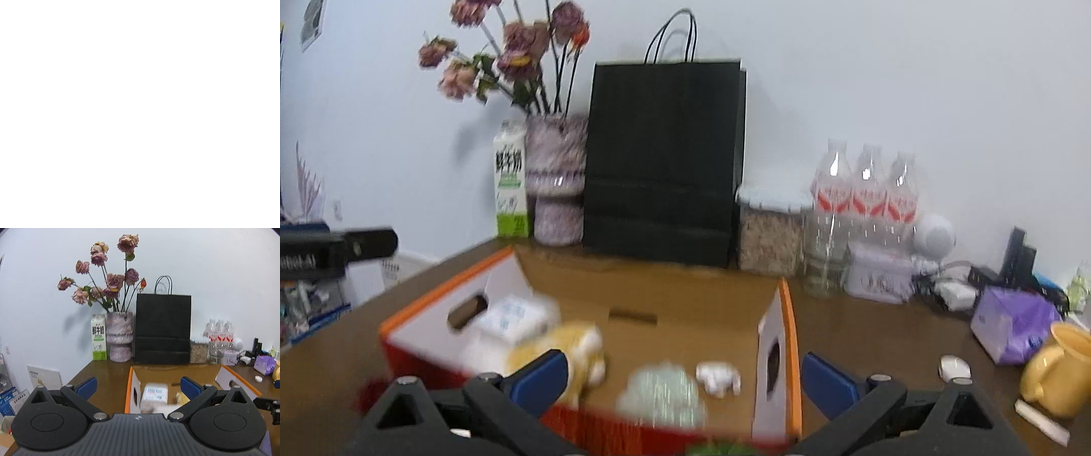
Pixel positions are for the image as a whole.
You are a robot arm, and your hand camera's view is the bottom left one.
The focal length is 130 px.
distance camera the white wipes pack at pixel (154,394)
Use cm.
31.4 cm
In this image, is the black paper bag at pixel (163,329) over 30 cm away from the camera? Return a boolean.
true
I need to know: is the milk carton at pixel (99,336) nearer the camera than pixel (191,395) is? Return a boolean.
false
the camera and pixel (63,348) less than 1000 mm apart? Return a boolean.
true
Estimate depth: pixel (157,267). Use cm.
62.3 cm
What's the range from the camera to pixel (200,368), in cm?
41.5 cm
